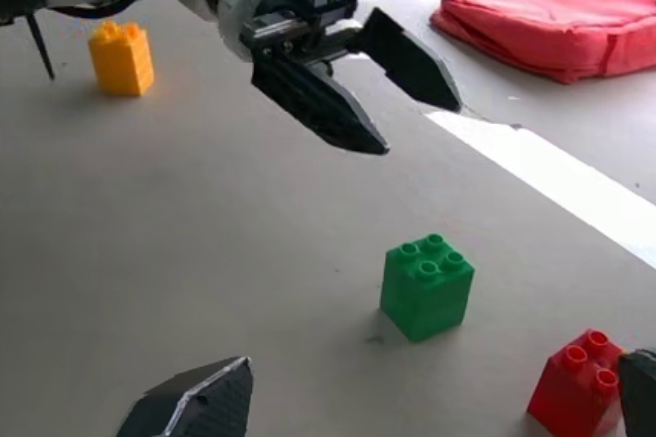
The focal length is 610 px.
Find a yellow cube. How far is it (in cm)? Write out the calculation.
Position in the image: (123, 58)
Opposite edges: (92, 61), (151, 56)
Size in pixels = √((151 − 92)² + (61 − 56)²) = 59 px
True size ≈ 4.0 cm
Depth = focal length × true size / size in pixels = 610 × 4.0 / 59 = 41.4 cm
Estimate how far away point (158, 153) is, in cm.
38.6
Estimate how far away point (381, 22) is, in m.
0.319
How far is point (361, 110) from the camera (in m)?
0.276
